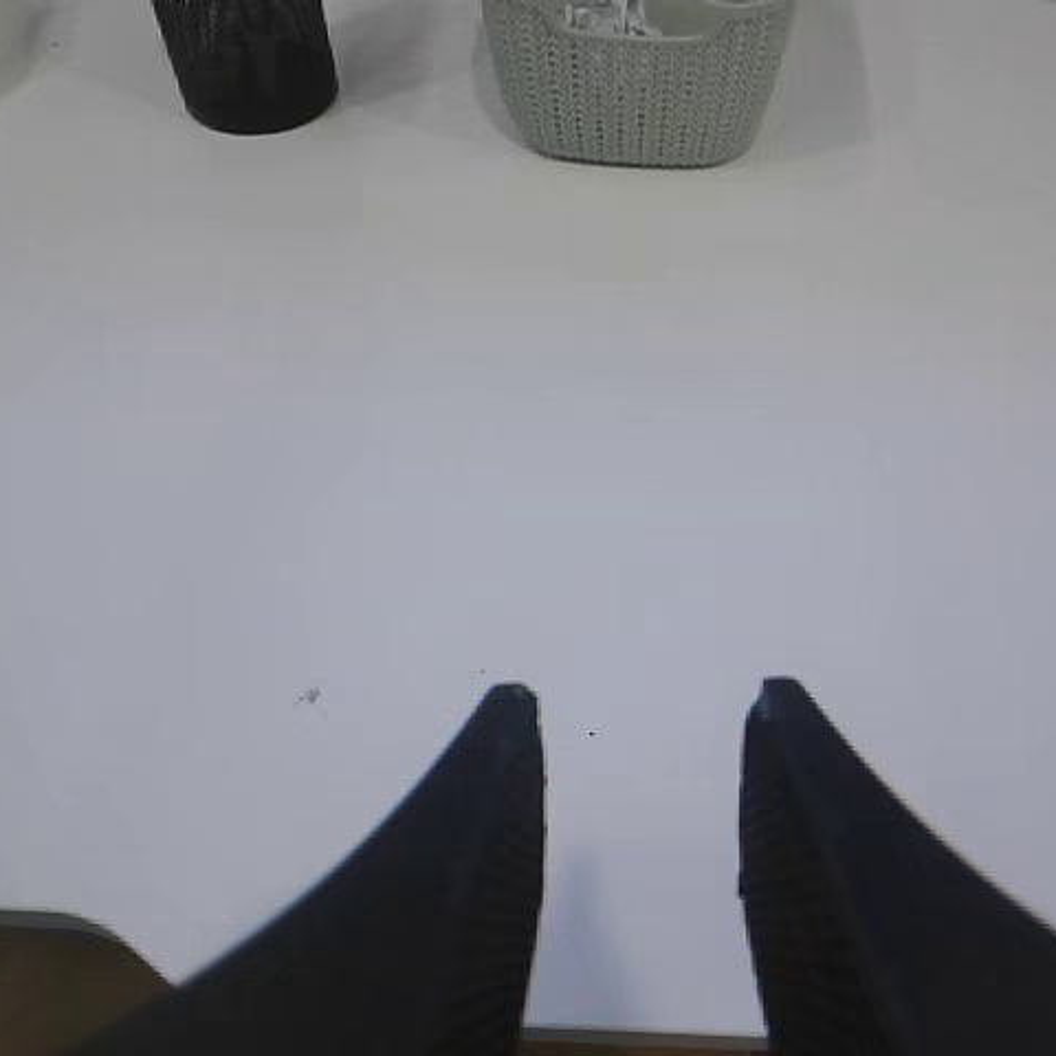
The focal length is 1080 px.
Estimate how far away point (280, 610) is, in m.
0.38
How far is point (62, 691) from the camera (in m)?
0.36
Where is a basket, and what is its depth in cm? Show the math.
Location: (676, 100)
Edges: (500, 83), (773, 83)
Size in pixels = 773 - 500 = 273 px
True size ≈ 13.2 cm
Depth = focal length * true size / size in pixels = 1080 * 13.2 / 273 = 52.2 cm
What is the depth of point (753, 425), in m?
0.44
